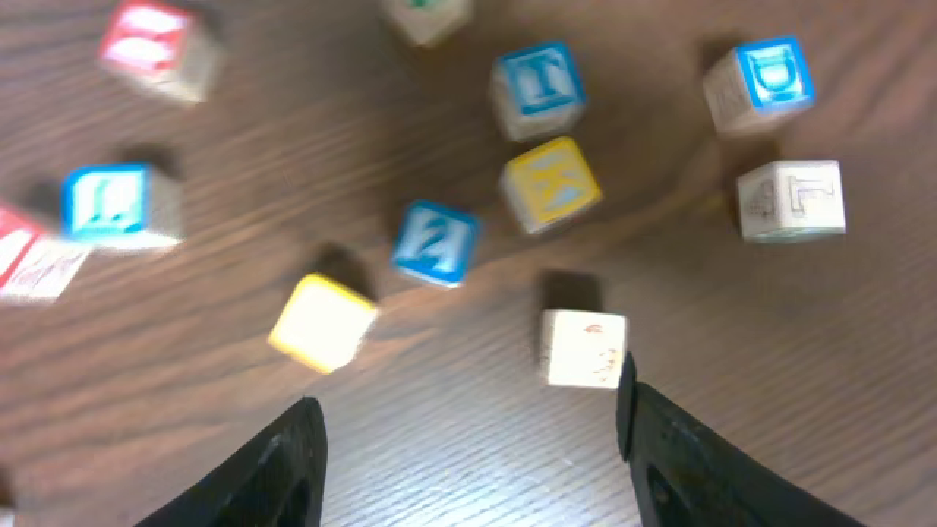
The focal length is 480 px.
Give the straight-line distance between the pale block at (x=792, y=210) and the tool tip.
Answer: ~19.2 cm.
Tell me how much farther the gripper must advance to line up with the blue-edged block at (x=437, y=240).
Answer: ~11.2 cm.
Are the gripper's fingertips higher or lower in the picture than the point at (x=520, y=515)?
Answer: Higher.
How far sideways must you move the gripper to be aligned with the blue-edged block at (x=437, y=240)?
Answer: 1.2 cm left.
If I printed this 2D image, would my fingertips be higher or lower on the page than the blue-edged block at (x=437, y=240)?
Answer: Lower.
